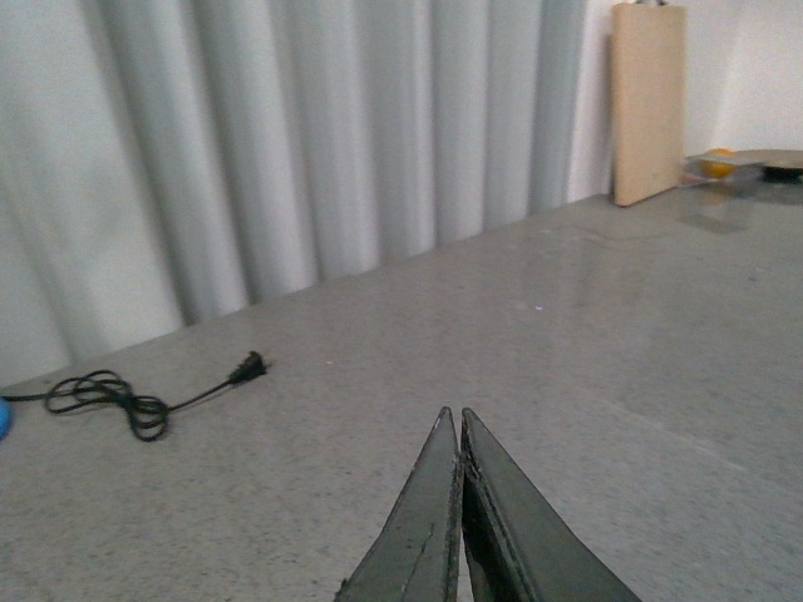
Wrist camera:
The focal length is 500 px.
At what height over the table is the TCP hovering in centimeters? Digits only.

23.2

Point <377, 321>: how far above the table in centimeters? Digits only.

0.0

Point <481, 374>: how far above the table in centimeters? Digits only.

0.0

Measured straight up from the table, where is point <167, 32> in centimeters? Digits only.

35.1

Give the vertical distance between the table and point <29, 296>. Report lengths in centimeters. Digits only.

9.4

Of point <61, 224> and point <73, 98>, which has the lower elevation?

point <61, 224>

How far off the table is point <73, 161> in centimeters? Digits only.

22.9

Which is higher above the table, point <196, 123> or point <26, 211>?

point <196, 123>

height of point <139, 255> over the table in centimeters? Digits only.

11.3

